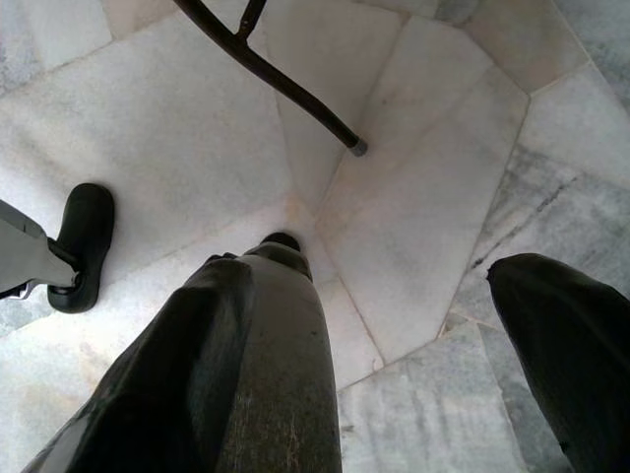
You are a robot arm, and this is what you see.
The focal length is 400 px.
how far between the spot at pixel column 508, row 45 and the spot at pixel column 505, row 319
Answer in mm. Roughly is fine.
~656 mm
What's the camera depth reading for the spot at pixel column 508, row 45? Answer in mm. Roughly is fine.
~616 mm
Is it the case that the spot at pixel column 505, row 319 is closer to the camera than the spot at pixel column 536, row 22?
yes
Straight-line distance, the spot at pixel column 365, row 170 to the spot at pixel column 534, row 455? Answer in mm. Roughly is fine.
~544 mm
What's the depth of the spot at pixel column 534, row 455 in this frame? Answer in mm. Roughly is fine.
~646 mm
